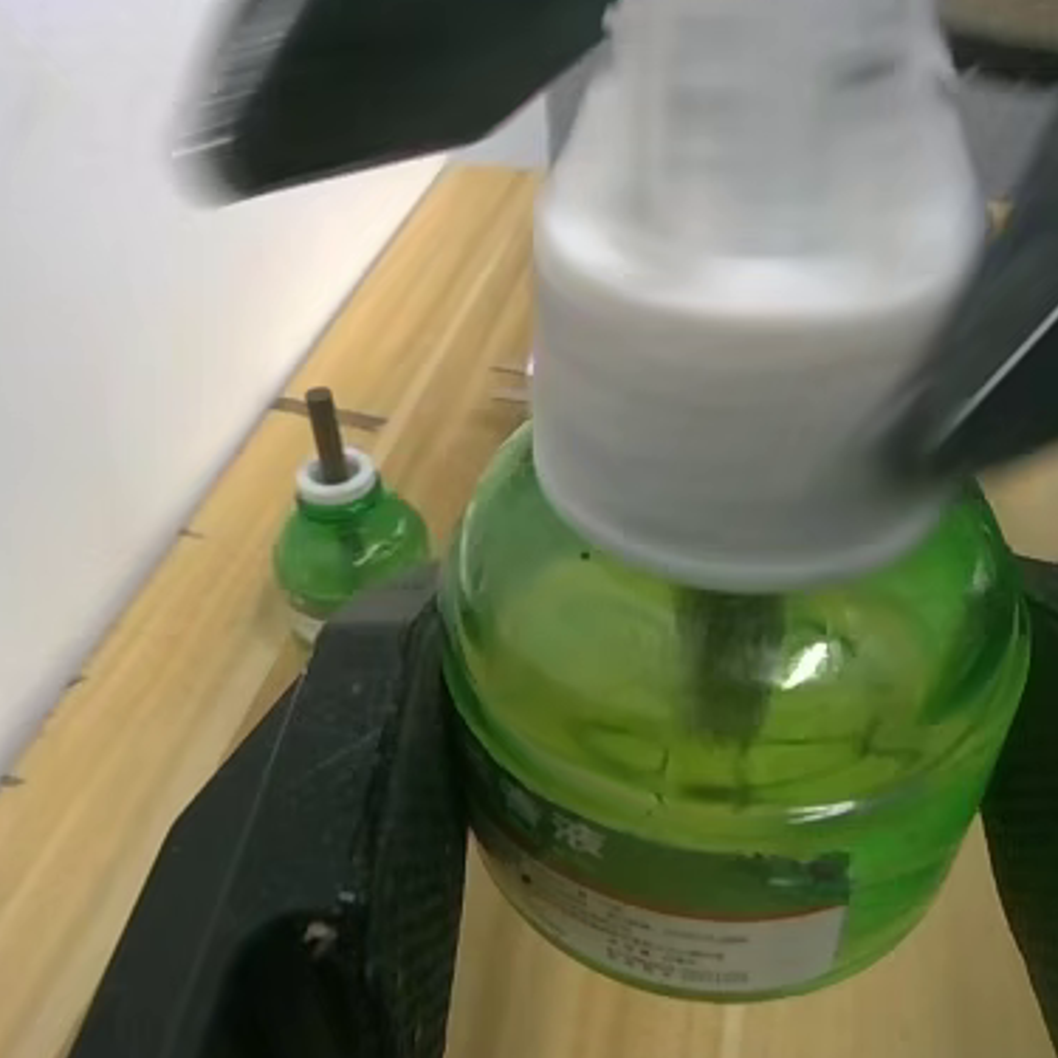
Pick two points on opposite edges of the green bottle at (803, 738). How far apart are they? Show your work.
True span ≈ 3.6 cm
Edges: (450, 687), (994, 766)
Span in the image = √((994 − 450)² + (766 − 687)²) = 550 px
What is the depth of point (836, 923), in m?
0.071
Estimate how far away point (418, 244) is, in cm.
51.1
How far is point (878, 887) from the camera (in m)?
0.070
